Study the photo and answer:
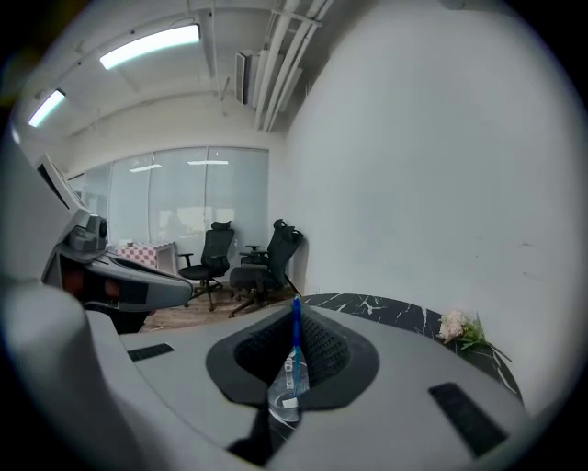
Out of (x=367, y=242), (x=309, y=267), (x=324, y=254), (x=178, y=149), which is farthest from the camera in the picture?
(x=178, y=149)

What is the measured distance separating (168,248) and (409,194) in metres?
3.115

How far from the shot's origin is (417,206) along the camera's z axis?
46.6 cm

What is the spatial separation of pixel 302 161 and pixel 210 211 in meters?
1.798

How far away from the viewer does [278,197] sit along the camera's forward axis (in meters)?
2.578

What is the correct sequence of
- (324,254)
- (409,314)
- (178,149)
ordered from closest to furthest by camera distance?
(409,314) → (324,254) → (178,149)

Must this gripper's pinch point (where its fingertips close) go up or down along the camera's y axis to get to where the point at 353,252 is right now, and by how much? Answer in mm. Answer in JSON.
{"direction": "down", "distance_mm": 50}

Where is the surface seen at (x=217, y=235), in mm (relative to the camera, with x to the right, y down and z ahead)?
(-1328, -29, 2125)

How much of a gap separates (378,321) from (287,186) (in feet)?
7.381

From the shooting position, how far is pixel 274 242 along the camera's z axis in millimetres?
2422

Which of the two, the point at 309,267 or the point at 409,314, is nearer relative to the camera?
the point at 409,314

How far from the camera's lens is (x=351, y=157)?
825 millimetres

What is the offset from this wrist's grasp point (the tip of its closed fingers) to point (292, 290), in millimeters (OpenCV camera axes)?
(-67, 802, 2034)

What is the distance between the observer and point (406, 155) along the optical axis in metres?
0.476

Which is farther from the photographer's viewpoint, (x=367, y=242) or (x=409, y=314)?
(x=367, y=242)

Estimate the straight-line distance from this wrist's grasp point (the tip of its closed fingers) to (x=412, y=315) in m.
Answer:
0.563

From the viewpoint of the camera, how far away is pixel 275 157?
2.509 metres

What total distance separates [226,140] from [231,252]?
7.041 feet

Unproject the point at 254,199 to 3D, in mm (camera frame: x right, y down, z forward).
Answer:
(-791, -703, 2491)

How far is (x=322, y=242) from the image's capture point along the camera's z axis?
4.072 feet

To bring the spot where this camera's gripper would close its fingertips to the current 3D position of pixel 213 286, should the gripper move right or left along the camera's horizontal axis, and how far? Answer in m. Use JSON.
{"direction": "left", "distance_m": 1.320}

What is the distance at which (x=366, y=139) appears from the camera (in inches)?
26.93

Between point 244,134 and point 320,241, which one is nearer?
point 320,241

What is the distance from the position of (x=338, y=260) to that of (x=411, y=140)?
868 millimetres

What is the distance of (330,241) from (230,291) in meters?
1.835

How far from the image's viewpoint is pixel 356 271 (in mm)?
843

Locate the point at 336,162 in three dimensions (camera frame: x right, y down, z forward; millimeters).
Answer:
(305, -576, 980)
